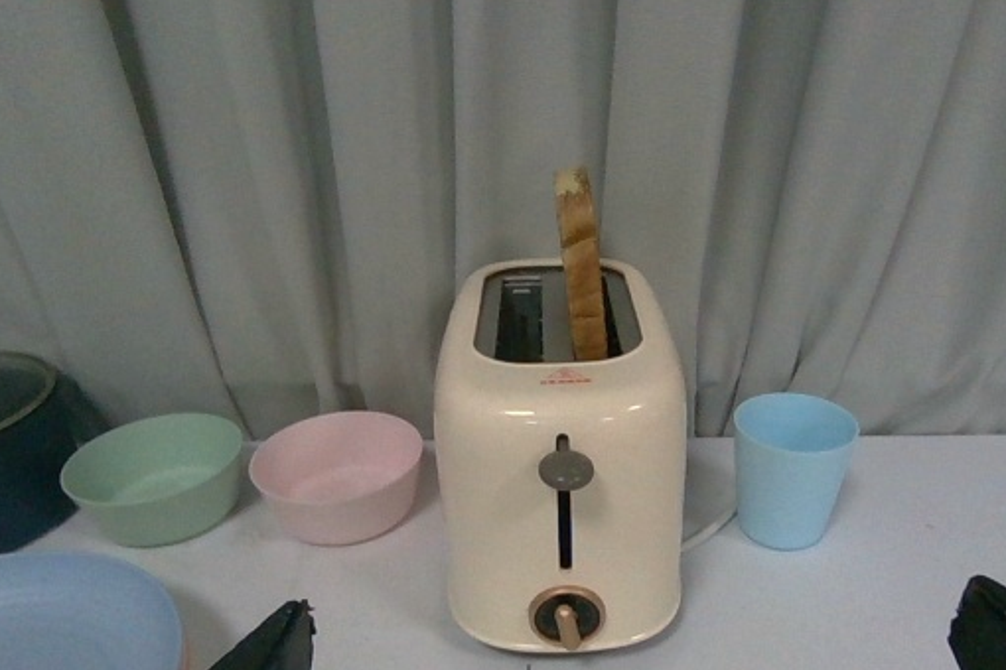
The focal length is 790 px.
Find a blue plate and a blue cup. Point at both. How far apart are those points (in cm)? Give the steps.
Blue plate: pixel (44, 655), depth ≈ 43.0 cm
Blue cup: pixel (788, 464), depth ≈ 46.5 cm
Difference in the image plane ≈ 43.4 cm
Depth difference = 46.5 - 43.0 = 3.5 cm
Straight-line distance = √(difference in the image plane² + depth difference²) = √(43.4² + 3.5²) = 43.5 cm
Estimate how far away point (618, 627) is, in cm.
40.7
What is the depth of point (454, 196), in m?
0.51
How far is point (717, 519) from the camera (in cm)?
53.1
